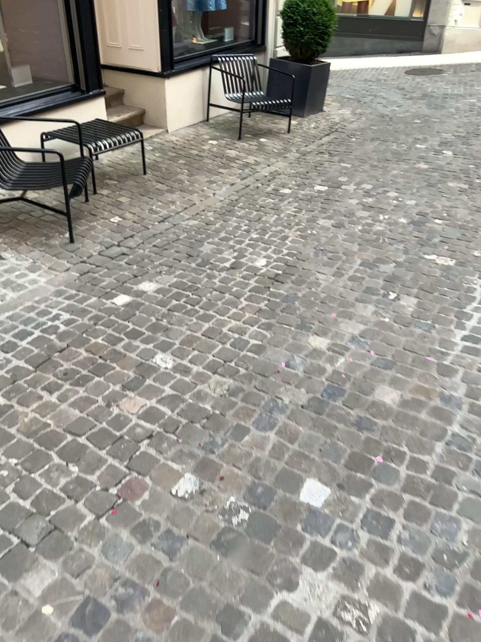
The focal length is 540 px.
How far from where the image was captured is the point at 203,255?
11.3 feet

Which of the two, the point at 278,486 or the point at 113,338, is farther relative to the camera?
the point at 113,338

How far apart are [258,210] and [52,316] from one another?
75.1 inches

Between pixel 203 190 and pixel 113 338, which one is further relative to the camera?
pixel 203 190

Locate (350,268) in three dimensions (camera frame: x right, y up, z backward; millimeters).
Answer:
(677, 278, -3262)

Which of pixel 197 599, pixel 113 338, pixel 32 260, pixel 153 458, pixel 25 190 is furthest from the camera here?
pixel 25 190

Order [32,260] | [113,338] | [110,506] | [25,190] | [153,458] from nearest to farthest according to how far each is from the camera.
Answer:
[110,506]
[153,458]
[113,338]
[32,260]
[25,190]

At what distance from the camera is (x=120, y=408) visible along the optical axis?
2.18 metres

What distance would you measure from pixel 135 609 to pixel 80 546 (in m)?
0.28

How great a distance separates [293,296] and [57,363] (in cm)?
129

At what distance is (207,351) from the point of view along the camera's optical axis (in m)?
2.53

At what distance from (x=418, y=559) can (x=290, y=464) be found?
1.70ft

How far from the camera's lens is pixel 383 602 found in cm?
148

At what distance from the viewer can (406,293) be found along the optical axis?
117 inches

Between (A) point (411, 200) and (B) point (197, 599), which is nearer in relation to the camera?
(B) point (197, 599)

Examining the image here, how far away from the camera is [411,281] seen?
3109 mm

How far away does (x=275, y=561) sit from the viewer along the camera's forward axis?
5.21 feet

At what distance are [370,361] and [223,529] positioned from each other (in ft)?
3.59

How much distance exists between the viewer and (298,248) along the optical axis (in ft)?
11.6

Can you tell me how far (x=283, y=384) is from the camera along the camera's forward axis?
2311 mm

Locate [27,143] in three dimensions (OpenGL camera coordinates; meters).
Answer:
(-1.63, 1.31, -4.12)

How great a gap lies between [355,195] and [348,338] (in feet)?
7.09

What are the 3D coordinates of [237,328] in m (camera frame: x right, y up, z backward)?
(-0.01, -0.07, -2.69)
